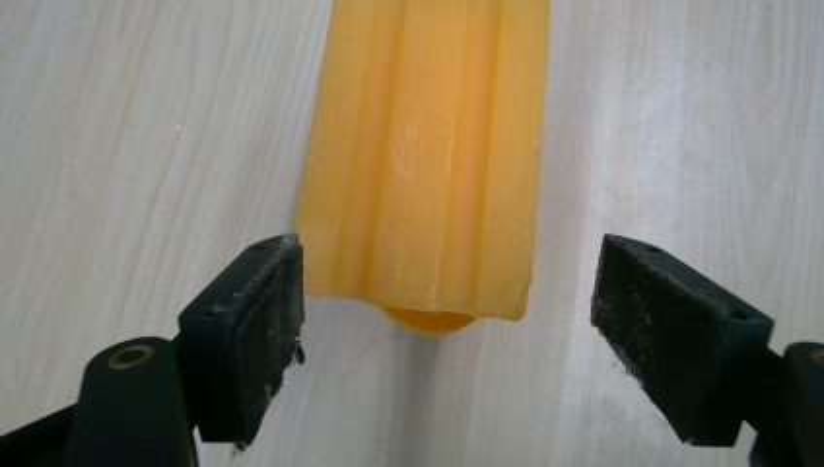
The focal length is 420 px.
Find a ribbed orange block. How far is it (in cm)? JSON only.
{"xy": [416, 216], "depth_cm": 12.0}
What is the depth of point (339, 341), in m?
0.204
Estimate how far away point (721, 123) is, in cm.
20.3
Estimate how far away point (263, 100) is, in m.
0.232
